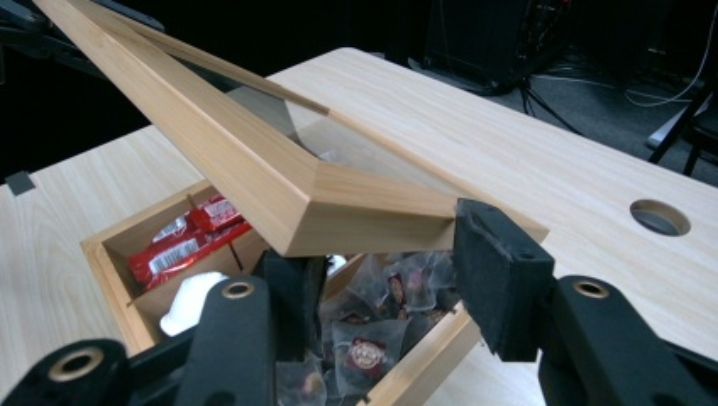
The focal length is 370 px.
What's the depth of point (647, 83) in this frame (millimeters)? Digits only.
1749
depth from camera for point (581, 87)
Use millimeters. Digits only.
1768
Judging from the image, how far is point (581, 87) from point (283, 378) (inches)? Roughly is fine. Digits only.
80
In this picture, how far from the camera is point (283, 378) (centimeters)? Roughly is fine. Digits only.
21
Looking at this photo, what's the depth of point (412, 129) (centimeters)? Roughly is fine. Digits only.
48
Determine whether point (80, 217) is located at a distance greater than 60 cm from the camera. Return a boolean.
false
